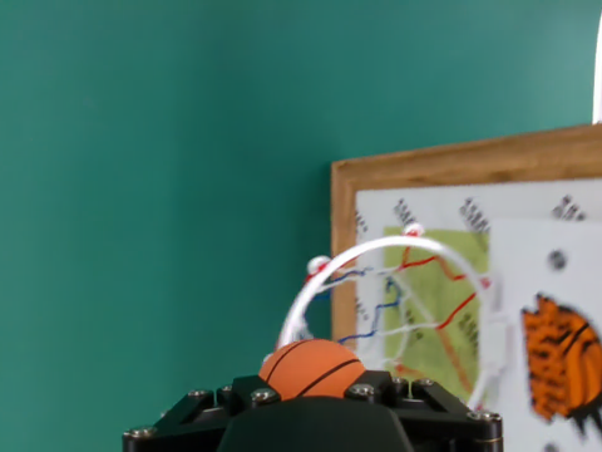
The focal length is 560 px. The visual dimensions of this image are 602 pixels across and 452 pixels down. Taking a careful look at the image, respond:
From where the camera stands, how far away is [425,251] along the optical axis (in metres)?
0.43

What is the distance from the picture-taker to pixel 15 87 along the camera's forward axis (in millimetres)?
538

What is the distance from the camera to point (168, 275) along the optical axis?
0.56 meters

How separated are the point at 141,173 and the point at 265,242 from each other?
0.447 feet

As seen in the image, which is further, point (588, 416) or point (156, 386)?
point (156, 386)

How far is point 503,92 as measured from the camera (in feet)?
1.91

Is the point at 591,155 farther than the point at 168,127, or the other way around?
the point at 168,127

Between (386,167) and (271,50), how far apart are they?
0.17 meters

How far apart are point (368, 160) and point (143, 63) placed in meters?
0.23

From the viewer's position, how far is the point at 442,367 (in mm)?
431

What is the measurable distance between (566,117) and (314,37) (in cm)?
27.5

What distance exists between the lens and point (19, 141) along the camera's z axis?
0.54m

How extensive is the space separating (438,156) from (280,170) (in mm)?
186

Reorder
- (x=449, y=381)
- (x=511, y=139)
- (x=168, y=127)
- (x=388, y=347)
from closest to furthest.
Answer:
(x=511, y=139) < (x=449, y=381) < (x=388, y=347) < (x=168, y=127)

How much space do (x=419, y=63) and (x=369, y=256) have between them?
207 millimetres

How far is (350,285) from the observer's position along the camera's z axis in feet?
1.81

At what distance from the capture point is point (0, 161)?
0.54 metres

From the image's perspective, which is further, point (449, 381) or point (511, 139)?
point (449, 381)

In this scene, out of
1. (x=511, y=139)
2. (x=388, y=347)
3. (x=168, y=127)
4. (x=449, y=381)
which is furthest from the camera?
(x=168, y=127)

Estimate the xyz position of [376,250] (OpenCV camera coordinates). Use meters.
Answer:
(0.068, 0.022, 0.504)

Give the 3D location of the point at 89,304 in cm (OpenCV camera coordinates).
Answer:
(-20.3, 7.5, 55.2)

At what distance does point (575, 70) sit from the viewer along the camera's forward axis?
1.927 ft

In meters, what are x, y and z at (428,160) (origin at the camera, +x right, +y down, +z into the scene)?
(0.098, -0.051, 0.435)
